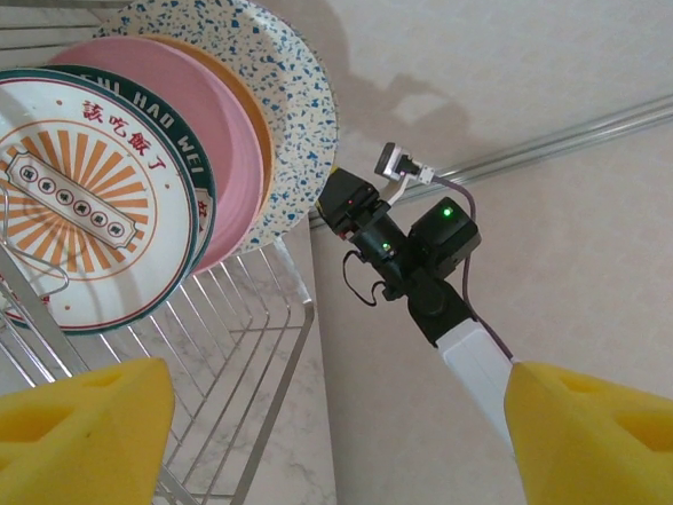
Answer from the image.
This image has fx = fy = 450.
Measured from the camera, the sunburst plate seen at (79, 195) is 12 inches away.
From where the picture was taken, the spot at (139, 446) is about 3 inches away.
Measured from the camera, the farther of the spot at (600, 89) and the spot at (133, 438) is the spot at (600, 89).
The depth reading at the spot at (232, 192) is 15 inches.
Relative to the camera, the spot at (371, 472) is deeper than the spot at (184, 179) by 20 inches.
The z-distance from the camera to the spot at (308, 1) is 21 inches.
